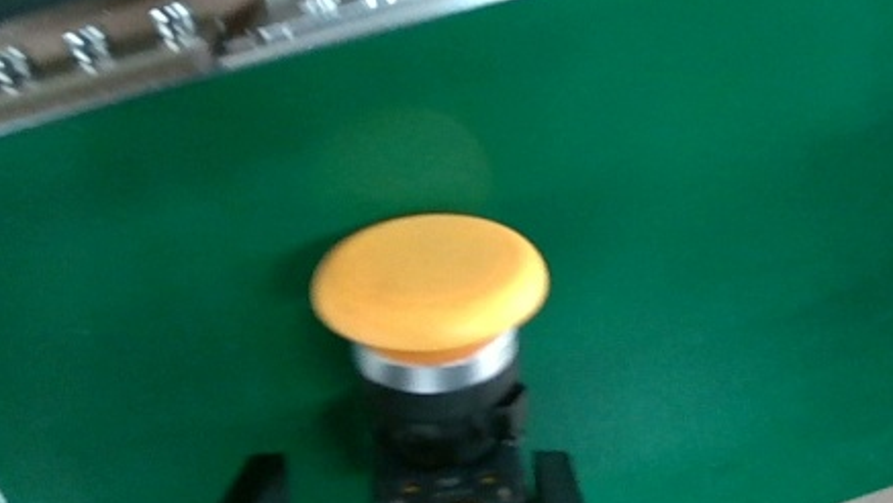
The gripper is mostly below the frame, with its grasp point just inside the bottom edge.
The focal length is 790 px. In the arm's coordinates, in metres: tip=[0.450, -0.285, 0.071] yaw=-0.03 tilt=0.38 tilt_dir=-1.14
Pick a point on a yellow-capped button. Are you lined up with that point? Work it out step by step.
Yellow-capped button: at (428, 401)
Spot straight below the gripper: (410, 494)
Error right in the picture ≈ 0.003 m
Error up in the picture ≈ 0.034 m
Picture right, in the arm's axes = (cos(yaw), sin(yaw)) = (cos(-0.03), sin(-0.03)) = (1.000, -0.030)
Picture up, in the arm's axes = (-sin(yaw), cos(yaw)) = (0.030, 1.000)
Move = error right × picture right + error up × picture up = 0.003 × (1.000, -0.030) + 0.034 × (0.030, 1.000) = (0.004, 0.034) m
Goal = tip + move = (0.450, -0.285) + (0.004, 0.034) = (0.454, -0.251) m
Distance to move = √(0.004² + 0.034²) = 0.034 m
Lined up (within 0.02 m)? 0.034 ≥ 0.02, so no
